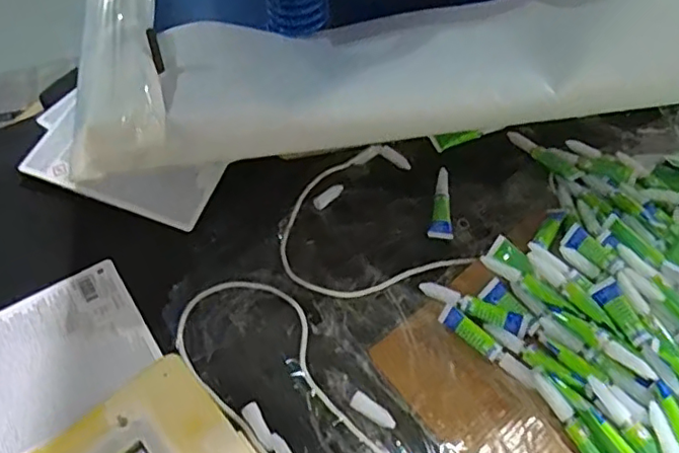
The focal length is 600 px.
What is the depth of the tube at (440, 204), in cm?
52.9
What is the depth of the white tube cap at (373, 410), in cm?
40.5
